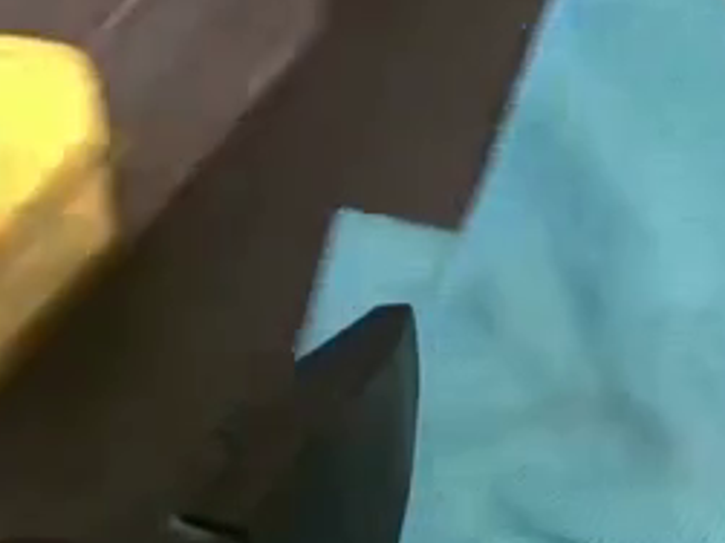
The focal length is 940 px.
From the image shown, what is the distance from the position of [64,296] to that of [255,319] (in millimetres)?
44

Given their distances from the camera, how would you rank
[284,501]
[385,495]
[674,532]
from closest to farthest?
1. [284,501]
2. [385,495]
3. [674,532]

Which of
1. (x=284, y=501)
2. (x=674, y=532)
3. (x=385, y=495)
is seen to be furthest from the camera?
(x=674, y=532)

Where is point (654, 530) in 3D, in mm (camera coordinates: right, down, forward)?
(70, 62, 222)

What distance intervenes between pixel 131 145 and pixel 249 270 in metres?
0.04

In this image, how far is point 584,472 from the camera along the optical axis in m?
0.23

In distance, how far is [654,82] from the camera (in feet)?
0.81

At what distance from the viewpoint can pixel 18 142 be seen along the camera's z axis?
0.18 metres

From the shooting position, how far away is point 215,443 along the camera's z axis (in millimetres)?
74

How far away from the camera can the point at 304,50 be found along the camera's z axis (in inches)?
9.79

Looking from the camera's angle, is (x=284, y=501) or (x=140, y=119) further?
(x=140, y=119)

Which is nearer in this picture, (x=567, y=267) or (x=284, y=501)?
(x=284, y=501)

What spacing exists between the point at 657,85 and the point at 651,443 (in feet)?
0.32

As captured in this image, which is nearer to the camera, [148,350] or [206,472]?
[206,472]

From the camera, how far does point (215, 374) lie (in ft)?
0.77

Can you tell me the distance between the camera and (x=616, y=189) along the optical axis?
240mm

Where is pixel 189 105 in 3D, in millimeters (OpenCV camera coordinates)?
(-43, -43, 246)

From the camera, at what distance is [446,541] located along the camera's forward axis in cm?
22.7

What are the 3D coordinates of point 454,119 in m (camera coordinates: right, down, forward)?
(0.025, -0.040, 0.246)

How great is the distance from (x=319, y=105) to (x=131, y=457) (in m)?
0.10

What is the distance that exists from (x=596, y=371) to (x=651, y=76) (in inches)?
3.25

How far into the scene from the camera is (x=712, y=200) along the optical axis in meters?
0.24
